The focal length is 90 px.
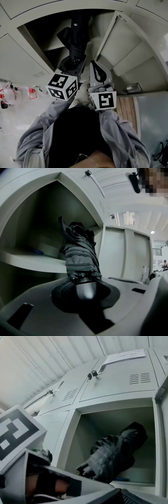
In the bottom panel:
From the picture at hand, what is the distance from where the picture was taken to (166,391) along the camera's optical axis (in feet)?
0.450

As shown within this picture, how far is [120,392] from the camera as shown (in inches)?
9.87

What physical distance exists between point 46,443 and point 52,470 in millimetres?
253

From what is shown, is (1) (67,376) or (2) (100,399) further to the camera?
(1) (67,376)

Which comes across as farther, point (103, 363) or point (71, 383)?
point (71, 383)

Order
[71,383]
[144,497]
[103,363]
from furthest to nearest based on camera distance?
1. [71,383]
2. [103,363]
3. [144,497]

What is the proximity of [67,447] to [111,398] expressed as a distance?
7.40 inches

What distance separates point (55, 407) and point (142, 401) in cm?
35.6

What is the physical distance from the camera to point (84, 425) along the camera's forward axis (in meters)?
0.386

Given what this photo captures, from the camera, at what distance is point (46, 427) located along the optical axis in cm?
38.2

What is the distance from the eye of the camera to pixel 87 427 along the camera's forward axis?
396 mm

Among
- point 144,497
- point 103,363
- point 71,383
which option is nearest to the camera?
point 144,497

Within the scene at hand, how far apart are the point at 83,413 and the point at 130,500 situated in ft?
0.957

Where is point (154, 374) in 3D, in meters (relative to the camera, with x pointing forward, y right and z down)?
(0.225, 0.201, -0.163)

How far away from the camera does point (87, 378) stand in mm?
445

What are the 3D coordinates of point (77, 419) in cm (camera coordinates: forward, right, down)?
(31.9, -2.2, -0.3)

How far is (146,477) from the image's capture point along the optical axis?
0.329 m

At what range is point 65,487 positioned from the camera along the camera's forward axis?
0.279 ft

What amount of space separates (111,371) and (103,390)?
134 millimetres

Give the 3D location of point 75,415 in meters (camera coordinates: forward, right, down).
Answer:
(0.320, -0.028, -0.017)

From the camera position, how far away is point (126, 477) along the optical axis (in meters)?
0.398

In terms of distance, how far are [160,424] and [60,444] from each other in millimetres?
259
